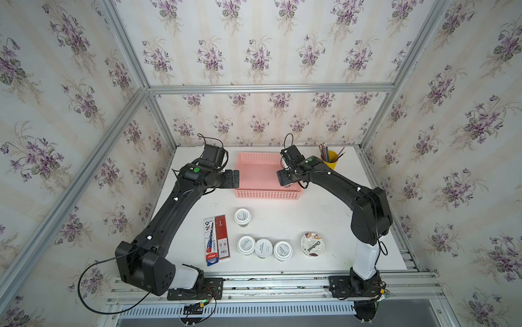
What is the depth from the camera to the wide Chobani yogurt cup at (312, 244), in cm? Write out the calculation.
Real size ≈ 9.6 cm
Edges: (312, 232), (312, 257)
Size in the image = 257 - 232 = 25 px
Focal length ≈ 200 px
Distance from the camera = focal length * real size / size in the image = 200 * 9.6 / 25 = 76.8 cm
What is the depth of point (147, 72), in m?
0.907
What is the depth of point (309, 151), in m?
1.258
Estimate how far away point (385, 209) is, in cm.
51.3
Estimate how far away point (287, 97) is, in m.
1.037
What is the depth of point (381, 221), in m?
0.517
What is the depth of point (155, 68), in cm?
89.6
